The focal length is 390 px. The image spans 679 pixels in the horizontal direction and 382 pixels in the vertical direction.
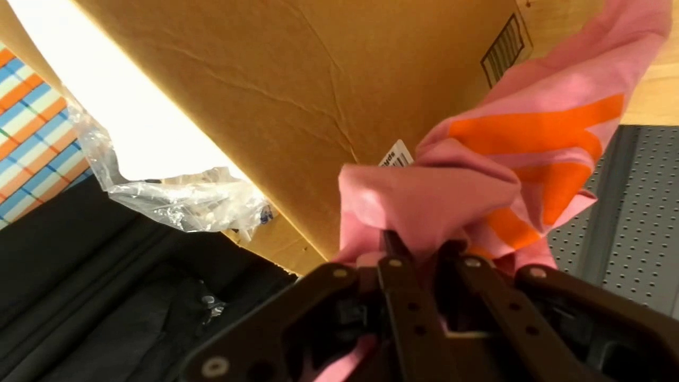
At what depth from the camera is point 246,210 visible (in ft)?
1.31

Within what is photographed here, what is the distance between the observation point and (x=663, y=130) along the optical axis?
1058mm

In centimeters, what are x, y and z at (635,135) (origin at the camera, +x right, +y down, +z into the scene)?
(78.2, -15.3, 103.6)

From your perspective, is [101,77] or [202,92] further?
[101,77]

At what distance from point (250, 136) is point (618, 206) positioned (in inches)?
39.80

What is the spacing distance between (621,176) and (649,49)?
37.13 inches

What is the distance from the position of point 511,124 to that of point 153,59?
0.16m

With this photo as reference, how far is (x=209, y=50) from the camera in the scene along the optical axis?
0.20m

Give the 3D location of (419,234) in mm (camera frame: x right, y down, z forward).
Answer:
(29, 16, 147)

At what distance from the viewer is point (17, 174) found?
0.52m

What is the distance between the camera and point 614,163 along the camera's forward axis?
2.920ft

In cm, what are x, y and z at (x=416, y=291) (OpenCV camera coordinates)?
(2.0, 2.6, 10.5)

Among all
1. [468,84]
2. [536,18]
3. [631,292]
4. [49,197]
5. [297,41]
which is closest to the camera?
[297,41]

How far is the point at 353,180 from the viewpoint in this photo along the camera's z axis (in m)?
0.16

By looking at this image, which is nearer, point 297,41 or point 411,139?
point 297,41

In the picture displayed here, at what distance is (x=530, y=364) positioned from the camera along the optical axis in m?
0.08

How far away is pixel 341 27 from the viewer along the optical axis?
24.6cm

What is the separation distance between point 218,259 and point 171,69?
465mm

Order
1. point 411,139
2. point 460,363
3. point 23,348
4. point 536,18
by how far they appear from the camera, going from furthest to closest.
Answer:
point 23,348, point 536,18, point 411,139, point 460,363

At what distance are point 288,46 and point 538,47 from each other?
29.0cm

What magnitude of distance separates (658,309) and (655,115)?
0.63 meters

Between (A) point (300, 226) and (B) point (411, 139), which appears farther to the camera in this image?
(B) point (411, 139)

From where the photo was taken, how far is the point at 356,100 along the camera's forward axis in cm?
25.9
